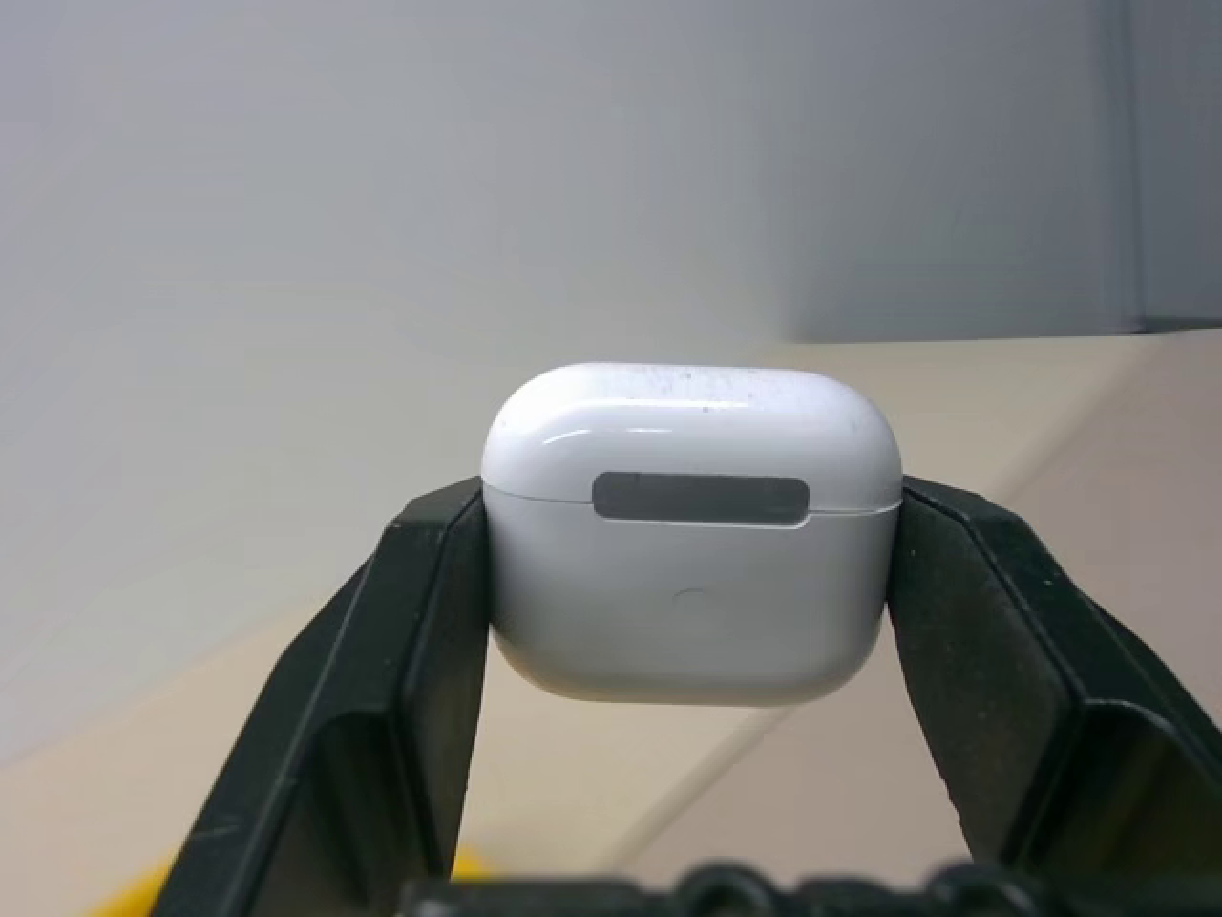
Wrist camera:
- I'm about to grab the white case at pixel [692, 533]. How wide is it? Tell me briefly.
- I'd say 5 centimeters.
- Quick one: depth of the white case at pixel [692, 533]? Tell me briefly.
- Roughly 8 centimeters.
